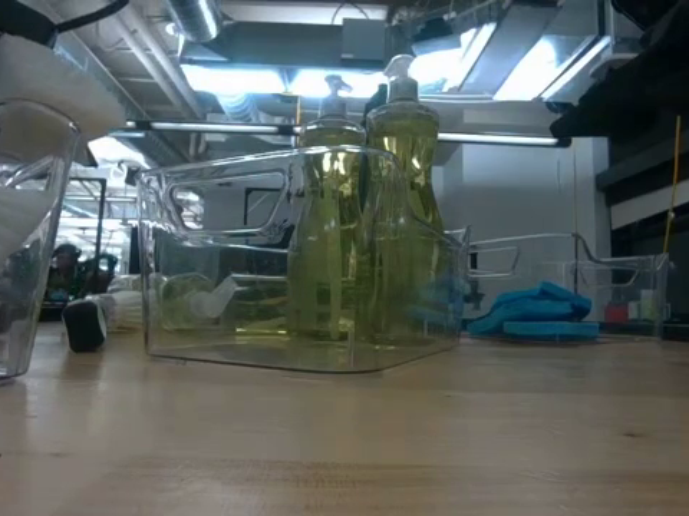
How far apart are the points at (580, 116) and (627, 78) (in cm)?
6.7
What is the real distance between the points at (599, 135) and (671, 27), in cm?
9.2
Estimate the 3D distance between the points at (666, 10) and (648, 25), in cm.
2.1
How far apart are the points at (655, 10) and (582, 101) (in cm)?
11.0
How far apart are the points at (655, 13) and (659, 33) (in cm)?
6.6
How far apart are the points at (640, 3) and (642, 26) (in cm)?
2.0
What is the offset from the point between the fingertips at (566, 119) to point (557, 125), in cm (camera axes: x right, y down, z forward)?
0.6, -0.3, 2.6
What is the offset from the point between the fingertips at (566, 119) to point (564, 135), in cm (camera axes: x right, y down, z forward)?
1.1, 0.5, 2.5
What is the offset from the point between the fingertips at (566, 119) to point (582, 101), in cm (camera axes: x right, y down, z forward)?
-0.4, -0.4, -3.0
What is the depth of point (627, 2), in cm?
36.0
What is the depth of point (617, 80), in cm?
30.8
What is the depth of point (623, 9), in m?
0.368
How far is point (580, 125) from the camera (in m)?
0.372
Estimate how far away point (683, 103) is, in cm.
35.9
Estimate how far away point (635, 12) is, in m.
0.362
